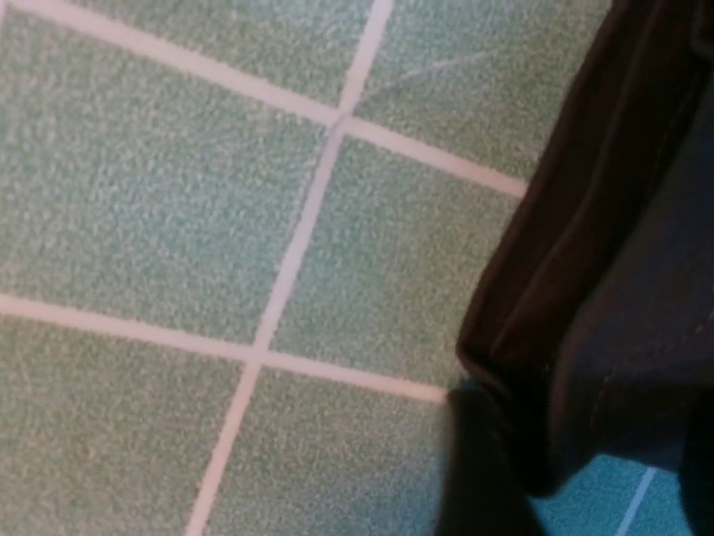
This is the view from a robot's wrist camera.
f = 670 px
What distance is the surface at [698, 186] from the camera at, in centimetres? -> Roughly 11.2 centimetres.
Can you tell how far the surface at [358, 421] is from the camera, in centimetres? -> Roughly 12.1 centimetres from the viewpoint.
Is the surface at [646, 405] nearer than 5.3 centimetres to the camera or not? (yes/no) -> no
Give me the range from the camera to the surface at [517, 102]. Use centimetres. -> Depth: 11.4 centimetres.
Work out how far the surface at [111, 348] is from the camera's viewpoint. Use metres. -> 0.102 metres.
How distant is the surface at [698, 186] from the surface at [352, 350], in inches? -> Somewhere around 2.5 inches.
